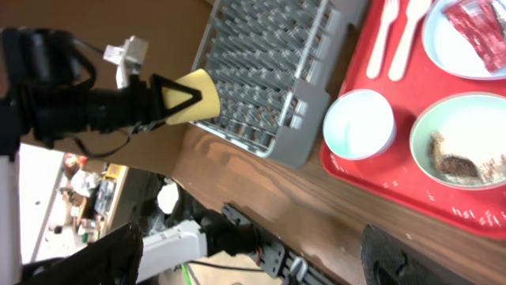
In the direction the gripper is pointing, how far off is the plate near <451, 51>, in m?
Approximately 0.334 metres.

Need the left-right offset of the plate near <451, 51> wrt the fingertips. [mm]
299 millimetres to the right, more or less.

